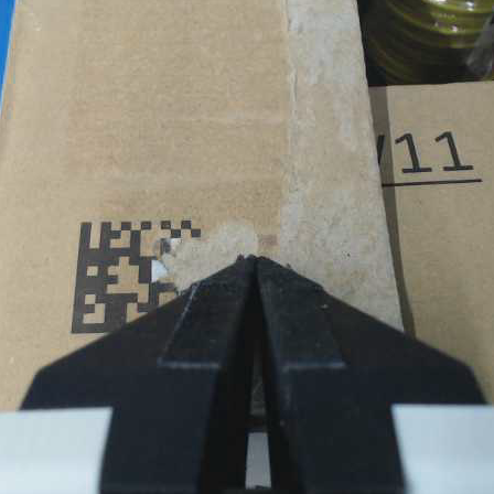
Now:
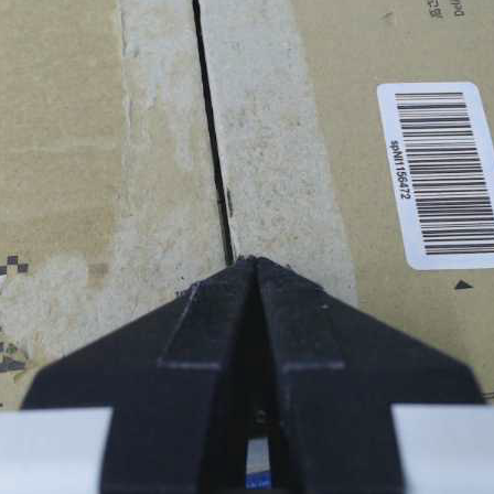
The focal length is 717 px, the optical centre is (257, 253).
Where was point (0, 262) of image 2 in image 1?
[174, 226]
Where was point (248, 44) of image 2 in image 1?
hidden
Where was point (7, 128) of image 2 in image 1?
[177, 96]
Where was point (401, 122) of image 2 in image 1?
moved
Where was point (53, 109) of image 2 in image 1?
[221, 80]
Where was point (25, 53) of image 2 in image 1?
[193, 23]
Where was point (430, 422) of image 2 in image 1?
on the gripper
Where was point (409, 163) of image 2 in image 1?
moved
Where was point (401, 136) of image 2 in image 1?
moved
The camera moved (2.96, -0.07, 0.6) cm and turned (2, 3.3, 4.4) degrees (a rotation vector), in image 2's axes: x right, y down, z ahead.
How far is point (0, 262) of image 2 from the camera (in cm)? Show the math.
Match in image 1: (174, 226)
Lens distortion: small
Without the rotation = (174, 226) rotated by (-2, -3.3, -4.4) degrees = (131, 259)
Disparity in x = 131 - 0 = 131 px
Pixels from centre = 131 - 257 = -126 px
Depth = (focal length × move right - pixels from centre × move ahead) / disparity = (717 × 2.96 - (-126) × 0.6) / 131 = (2122.32 - (-75.6)) / 131 = 2197.92 / 131 = 16.8 cm
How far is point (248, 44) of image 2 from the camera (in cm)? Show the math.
Match in image 1: hidden, so can't triangulate
Estimated depth ≈ 20.0 cm
